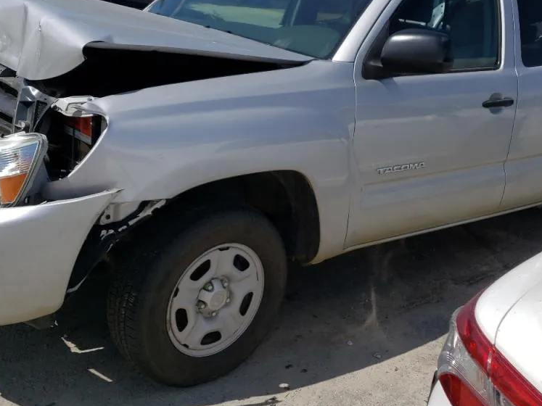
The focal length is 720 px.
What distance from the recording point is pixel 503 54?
3.79 meters

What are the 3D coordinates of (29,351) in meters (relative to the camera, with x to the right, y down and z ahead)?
(-1.05, 0.64, 3.25)

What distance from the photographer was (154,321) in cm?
277

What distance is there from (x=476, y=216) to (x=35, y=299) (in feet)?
7.85

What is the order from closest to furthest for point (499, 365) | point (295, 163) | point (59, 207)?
1. point (499, 365)
2. point (59, 207)
3. point (295, 163)

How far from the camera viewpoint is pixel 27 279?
249 centimetres

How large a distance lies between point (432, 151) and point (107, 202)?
5.44 feet

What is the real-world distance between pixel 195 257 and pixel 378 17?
1.40 m

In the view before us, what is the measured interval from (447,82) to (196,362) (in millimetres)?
1767

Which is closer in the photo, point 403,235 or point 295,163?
point 295,163

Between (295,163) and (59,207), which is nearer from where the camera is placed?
(59,207)

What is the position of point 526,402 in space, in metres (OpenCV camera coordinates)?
(0.50, 0.39, 1.42)

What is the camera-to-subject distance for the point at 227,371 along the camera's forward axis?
312 centimetres

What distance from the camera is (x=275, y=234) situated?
3052mm

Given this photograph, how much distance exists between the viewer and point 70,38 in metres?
2.61

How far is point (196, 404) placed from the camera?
2.97 metres

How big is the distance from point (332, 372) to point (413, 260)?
142 centimetres

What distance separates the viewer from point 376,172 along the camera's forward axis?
3.28m

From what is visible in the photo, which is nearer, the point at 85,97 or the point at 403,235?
the point at 85,97

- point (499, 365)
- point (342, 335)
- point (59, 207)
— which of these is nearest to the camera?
point (499, 365)

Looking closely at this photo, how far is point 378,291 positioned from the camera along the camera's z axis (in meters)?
4.06

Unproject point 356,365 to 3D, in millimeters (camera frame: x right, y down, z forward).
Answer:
(394, 740, 3350)

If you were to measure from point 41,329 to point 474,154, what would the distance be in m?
2.22
